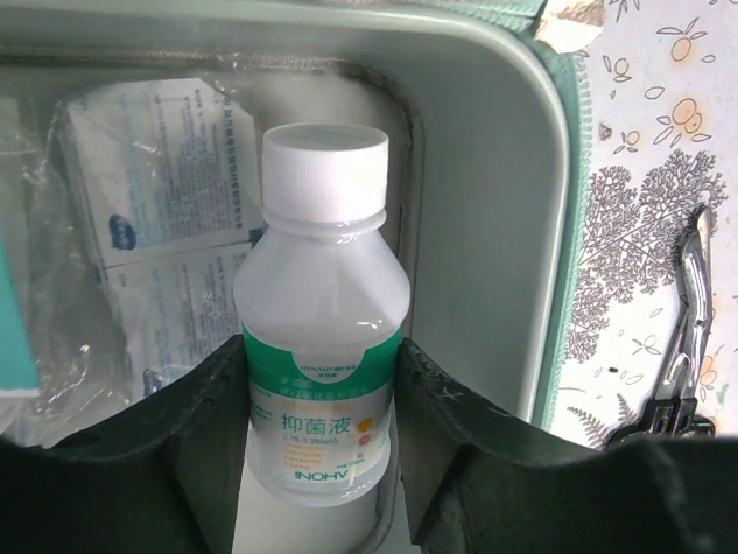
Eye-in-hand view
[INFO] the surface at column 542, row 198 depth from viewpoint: 114 millimeters
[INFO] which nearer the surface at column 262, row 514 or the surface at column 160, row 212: the surface at column 160, row 212
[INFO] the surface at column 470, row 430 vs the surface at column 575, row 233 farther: the surface at column 575, row 233
